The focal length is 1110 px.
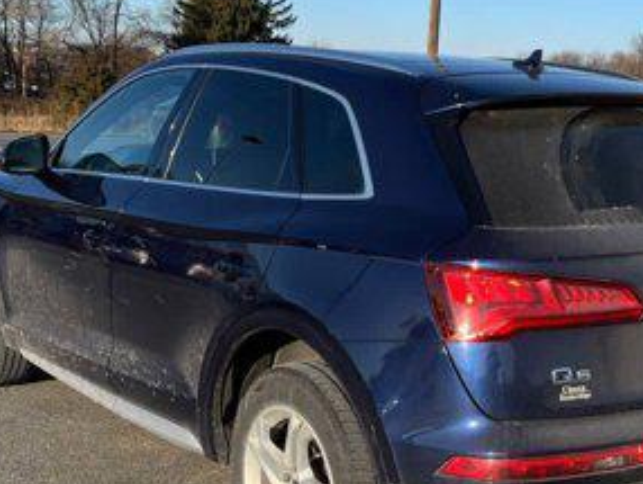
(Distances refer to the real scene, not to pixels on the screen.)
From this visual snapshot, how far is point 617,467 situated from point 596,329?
36 centimetres

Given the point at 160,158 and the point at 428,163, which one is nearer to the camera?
the point at 428,163

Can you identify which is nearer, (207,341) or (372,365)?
(372,365)

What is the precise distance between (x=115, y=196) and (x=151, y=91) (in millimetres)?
524

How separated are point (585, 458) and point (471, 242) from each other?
2.06ft

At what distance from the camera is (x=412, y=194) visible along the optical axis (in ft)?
10.1

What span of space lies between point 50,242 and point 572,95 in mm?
2348

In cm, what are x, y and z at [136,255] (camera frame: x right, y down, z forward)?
(-65, 5, 403)

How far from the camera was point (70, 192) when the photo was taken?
15.1 ft

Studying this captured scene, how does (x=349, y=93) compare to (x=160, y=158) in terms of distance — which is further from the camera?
(x=160, y=158)

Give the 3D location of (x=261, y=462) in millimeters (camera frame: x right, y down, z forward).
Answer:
(-176, 668, 3425)

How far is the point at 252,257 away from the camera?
11.2 feet

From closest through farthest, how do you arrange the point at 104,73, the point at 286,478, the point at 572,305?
the point at 572,305 < the point at 286,478 < the point at 104,73

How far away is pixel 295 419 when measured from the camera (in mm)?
3249

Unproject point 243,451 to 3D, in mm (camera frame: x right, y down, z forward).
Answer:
(-233, 642, 3478)

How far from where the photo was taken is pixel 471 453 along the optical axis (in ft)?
9.07

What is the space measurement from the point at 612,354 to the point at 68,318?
7.96 feet

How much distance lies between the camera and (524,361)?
2.78 meters

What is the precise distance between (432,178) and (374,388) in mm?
597

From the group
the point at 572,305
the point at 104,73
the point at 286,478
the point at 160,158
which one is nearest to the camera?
the point at 572,305

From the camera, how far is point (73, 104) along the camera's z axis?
44.8m

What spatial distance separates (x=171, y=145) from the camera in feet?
13.7

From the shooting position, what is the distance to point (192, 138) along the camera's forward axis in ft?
13.4
